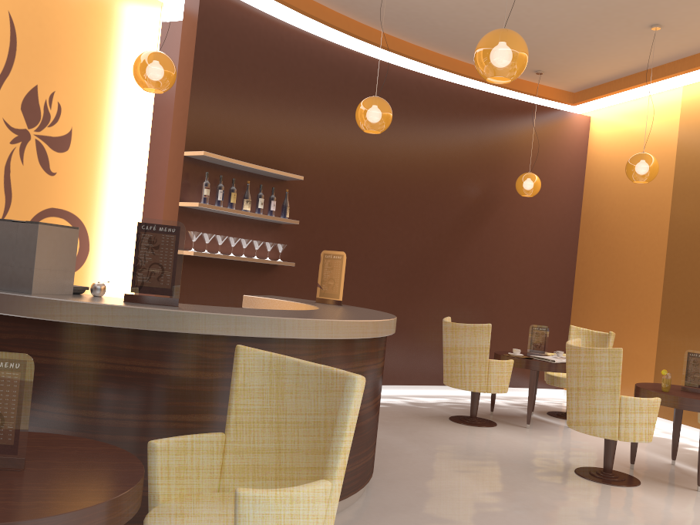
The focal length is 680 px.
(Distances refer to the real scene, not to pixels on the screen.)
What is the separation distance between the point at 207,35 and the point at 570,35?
362 cm

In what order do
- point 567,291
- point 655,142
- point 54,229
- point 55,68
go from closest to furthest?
point 54,229 < point 55,68 < point 655,142 < point 567,291

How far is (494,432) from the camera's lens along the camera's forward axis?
21.1 ft

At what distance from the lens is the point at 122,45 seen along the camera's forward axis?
6317 mm

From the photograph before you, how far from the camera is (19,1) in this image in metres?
5.39

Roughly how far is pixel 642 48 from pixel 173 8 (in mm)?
4875

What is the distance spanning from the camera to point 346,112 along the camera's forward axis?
7510 millimetres

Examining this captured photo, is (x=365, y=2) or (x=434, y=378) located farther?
(x=434, y=378)

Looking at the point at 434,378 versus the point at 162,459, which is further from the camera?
the point at 434,378

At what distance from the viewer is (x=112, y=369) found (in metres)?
3.11

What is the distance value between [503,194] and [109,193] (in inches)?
190

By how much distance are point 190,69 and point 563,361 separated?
451cm

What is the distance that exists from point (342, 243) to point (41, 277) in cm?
454

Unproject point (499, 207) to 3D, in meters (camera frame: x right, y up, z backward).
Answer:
(1.90, 0.70, -8.70)

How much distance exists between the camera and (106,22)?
6138 mm

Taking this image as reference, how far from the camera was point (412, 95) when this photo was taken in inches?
317

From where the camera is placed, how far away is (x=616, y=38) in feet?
22.8

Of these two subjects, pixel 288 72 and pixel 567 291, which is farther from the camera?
pixel 567 291

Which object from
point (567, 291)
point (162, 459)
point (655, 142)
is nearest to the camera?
point (162, 459)

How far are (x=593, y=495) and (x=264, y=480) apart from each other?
2.96m

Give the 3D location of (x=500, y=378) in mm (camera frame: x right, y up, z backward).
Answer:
(1450, -1120, -6541)

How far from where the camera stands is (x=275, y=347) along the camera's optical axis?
3353 millimetres

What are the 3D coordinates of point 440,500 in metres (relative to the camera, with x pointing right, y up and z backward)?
(0.56, -1.48, -4.22)
